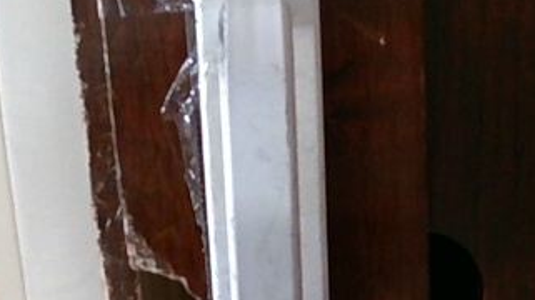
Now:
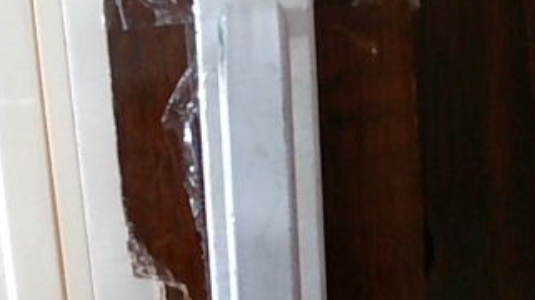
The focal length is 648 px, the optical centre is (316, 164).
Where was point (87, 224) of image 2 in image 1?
[20, 242]
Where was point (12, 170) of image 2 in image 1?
out of view
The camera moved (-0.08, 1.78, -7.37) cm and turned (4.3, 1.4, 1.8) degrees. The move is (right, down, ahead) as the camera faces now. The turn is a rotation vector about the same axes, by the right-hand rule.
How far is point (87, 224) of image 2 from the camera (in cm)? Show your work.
Match in image 1: (20, 242)
Lens distortion: small
Without the rotation = (20, 242) rotated by (-4.3, -1.4, -1.8) degrees = (0, 303)
Shift in x = 0 - 87 = -87 px
Pixels from centre = 0 - 316 = -316 px
Depth = (focal length * move right - pixels from centre * move ahead) / shift = (648 * (-0.08) - (-316) * (-7.37)) / (-87) = (-51.84 - 2328.92) / (-87) = -2380.76 / (-87) = 27.4 cm
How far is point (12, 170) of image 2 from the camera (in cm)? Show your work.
Match in image 1: out of view, so can't triangulate
Depth: about 27.1 cm
